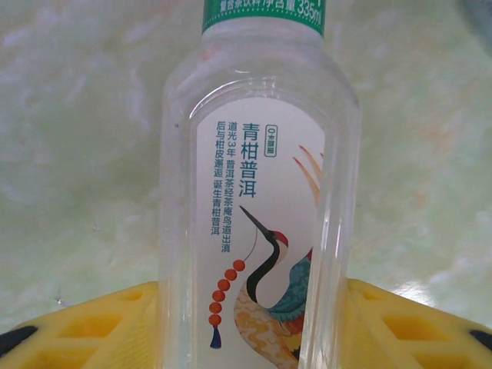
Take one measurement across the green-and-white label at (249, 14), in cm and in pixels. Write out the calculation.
Real span ≈ 3.5 cm
Opposite edges: (204, 13), (324, 17)
Span in the image = √((324 − 204)² + (17 − 13)²) = 120 px
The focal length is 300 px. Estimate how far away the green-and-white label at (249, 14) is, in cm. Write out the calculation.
Depth = focal length × real span / span in the image = 300 × 3.5 / 120 = 8.8 cm
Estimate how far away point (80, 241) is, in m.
0.18
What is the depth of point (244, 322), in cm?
7.6
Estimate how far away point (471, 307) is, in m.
0.22
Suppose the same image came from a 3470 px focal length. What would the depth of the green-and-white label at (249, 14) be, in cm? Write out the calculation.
Depth = focal length × real span / span in the image = 3470 × 3.5 / 120 = 101.2 cm
